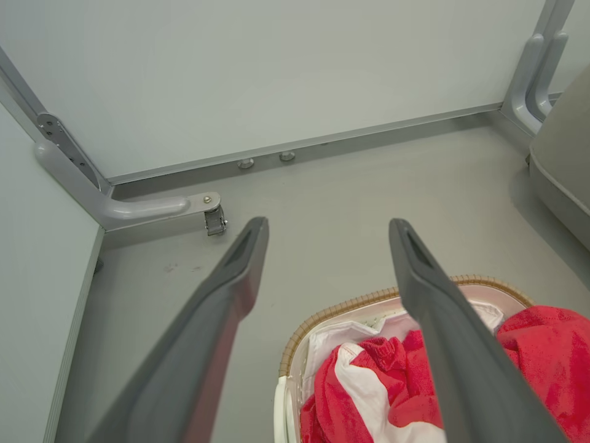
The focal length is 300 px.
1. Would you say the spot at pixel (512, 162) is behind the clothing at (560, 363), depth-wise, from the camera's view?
Yes
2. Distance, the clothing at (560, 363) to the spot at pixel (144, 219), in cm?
61 cm
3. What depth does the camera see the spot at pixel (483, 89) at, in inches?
26 in
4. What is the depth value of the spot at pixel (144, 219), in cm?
56 cm
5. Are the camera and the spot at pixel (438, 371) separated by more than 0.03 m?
Yes
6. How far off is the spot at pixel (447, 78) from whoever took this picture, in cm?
61 cm
